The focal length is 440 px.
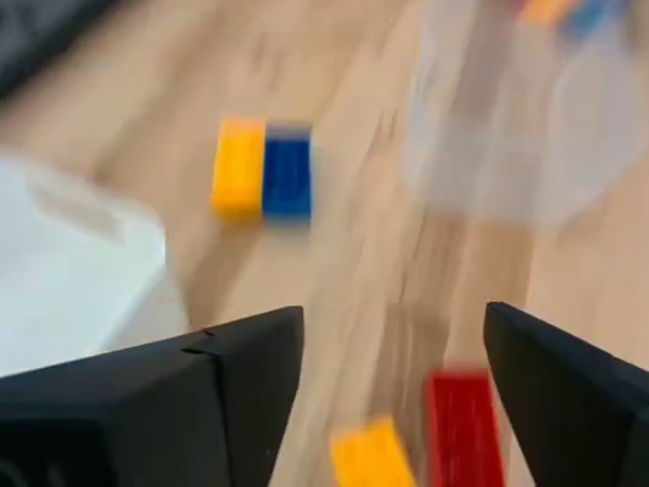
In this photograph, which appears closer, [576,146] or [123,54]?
[576,146]

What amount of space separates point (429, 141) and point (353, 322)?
16.6 centimetres

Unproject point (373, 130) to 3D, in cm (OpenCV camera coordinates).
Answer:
(4.0, -9.0, 34.8)

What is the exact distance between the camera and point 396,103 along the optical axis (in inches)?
14.40

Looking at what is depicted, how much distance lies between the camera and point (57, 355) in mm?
246

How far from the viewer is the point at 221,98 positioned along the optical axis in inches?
14.29

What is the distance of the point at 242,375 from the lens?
0.231ft

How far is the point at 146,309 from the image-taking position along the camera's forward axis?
0.212 meters

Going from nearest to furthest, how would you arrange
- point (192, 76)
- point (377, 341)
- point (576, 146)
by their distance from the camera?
point (377, 341)
point (576, 146)
point (192, 76)

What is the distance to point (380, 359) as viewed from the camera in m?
0.252

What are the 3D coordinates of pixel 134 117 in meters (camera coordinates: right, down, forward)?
(-0.147, -0.098, 0.349)

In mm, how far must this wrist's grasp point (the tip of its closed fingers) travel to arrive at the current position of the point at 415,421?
150

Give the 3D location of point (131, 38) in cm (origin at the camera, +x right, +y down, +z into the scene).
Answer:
(-17.1, -18.2, 40.0)

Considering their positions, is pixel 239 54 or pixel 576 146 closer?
pixel 576 146

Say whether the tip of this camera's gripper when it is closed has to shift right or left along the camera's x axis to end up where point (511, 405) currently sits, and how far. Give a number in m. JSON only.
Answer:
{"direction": "right", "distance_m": 0.022}

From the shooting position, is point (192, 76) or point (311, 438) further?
point (192, 76)

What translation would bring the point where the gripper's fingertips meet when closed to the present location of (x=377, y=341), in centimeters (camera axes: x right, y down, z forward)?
(1.4, 3.8, 14.9)

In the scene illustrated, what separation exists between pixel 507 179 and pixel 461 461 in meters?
0.207

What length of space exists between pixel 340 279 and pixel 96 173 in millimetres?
190

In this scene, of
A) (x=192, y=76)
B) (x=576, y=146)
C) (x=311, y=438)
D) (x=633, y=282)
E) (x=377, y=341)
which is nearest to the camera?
(x=311, y=438)

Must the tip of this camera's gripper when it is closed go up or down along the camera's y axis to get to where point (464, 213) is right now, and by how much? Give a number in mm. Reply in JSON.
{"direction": "up", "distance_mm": 42}

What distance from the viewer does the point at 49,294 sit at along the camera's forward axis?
10.44 inches

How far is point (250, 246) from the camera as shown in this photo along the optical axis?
0.290m

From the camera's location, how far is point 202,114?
0.353m

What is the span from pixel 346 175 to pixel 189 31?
0.710 feet

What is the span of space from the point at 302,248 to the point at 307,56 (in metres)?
0.201

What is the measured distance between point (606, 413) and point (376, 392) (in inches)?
7.51
